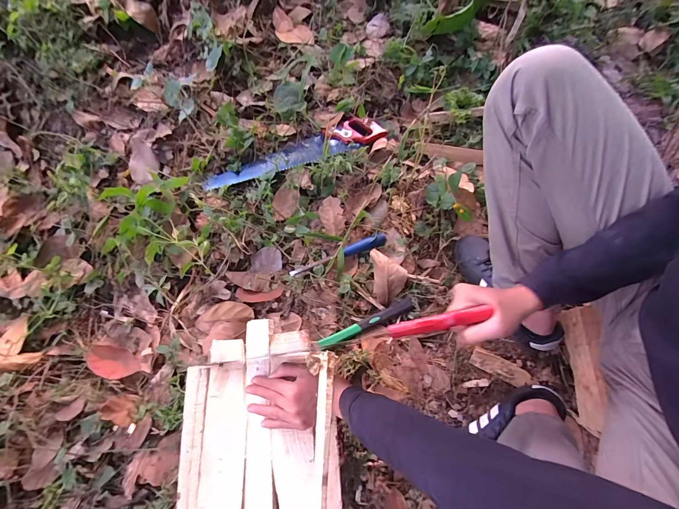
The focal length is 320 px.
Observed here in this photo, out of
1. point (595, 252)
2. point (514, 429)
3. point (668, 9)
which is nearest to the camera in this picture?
point (595, 252)

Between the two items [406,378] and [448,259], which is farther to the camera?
[448,259]

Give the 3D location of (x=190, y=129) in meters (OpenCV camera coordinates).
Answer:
(-0.356, -0.299, 0.752)

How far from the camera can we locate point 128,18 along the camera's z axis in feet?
3.09

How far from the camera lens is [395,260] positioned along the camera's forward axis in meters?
0.68

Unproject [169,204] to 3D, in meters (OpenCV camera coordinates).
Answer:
(-0.373, -0.110, 0.692)

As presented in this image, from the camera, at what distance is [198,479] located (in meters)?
0.50

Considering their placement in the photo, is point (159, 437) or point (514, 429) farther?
point (159, 437)

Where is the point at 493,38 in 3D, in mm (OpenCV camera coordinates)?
(421, -587, 859)

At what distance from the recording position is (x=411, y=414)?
38.5 cm

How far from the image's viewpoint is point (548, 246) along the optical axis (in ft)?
1.63

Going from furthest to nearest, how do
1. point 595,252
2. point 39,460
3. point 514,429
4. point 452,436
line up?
point 39,460 > point 514,429 > point 595,252 > point 452,436

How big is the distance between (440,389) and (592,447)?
29.4 centimetres

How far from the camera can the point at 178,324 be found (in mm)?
654

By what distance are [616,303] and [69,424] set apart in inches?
37.38

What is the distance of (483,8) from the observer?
34.20 inches

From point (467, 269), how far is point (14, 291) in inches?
38.65

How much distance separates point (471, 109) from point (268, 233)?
58.8 cm

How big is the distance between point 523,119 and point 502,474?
399mm

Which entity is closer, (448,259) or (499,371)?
(499,371)

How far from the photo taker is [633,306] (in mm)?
436

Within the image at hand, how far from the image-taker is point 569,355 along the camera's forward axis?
0.61 metres

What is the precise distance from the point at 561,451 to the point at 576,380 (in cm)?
22.8
